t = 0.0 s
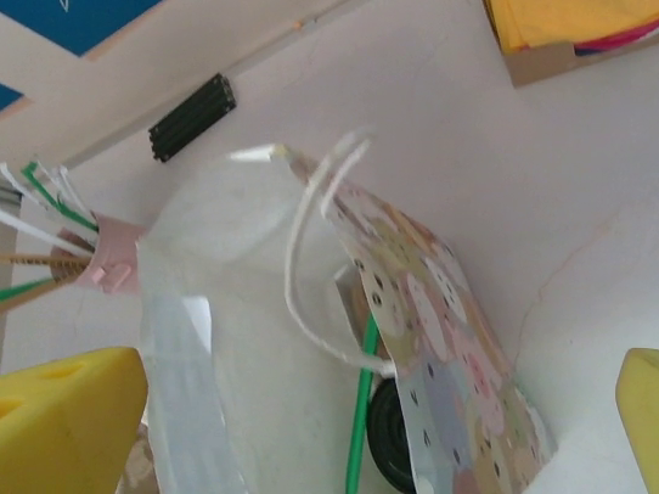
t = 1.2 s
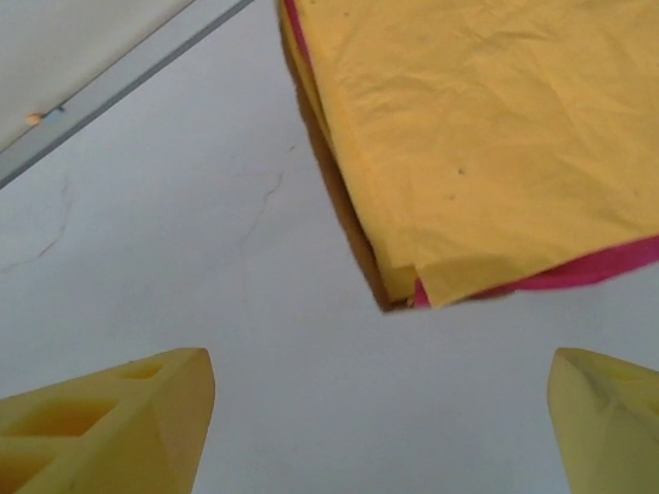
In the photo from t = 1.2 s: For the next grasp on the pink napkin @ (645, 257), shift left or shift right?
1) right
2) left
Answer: 1
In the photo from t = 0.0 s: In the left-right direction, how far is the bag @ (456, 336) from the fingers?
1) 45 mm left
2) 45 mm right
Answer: 2
